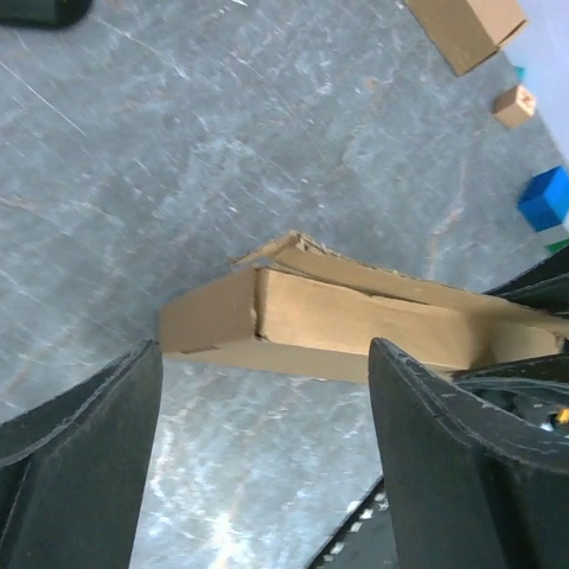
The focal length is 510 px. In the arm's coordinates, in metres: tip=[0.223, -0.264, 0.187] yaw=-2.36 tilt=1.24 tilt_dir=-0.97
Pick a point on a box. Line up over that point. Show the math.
Box: at (288, 317)
Going straight down, the gripper lands at: (119, 400)
Error right in the picture ~ 0.035 m
Error up in the picture ~ 0.024 m
Picture right, in the arm's axes = (cos(yaw), sin(yaw)) = (cos(-2.36), sin(-2.36)) = (-0.710, -0.704)
Picture up, in the arm's axes = (-sin(yaw), cos(yaw)) = (0.704, -0.710)
Move = error right * picture right + error up * picture up = 0.035 * (-0.710, -0.704) + 0.024 * (0.704, -0.710) = (-0.008, -0.042) m
Target = tip + move = (0.223, -0.264) + (-0.008, -0.042) = (0.215, -0.306) m
Distance to move = sqrt((-0.008)**2 + (-0.042)**2) = 0.043 m
Lined up before moving (within 0.02 m)? 0.043 >= 0.02, so no
